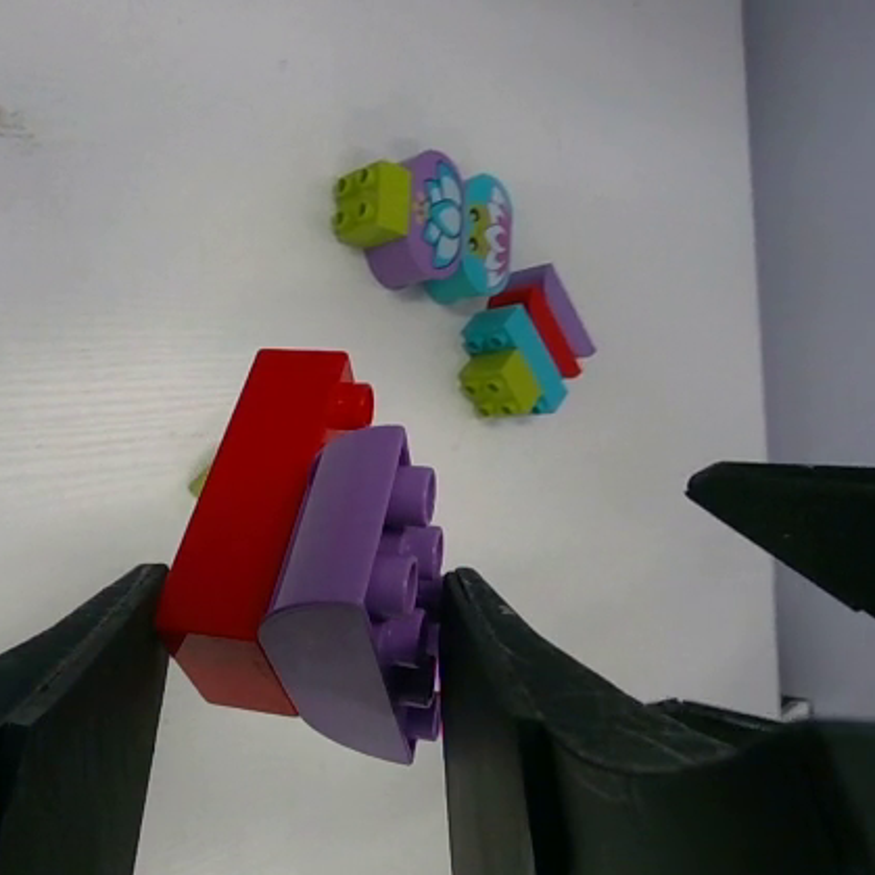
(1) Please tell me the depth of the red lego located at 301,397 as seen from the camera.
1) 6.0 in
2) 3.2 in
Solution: 1
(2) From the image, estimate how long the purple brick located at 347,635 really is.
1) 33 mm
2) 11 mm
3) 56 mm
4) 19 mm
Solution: 3
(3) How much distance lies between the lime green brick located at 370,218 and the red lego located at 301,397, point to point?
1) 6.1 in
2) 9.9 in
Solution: 2
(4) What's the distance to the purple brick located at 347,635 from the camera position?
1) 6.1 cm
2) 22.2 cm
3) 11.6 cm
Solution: 3
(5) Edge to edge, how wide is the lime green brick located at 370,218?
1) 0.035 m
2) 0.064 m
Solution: 1
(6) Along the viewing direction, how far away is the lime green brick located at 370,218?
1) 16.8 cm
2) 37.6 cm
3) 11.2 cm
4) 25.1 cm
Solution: 2
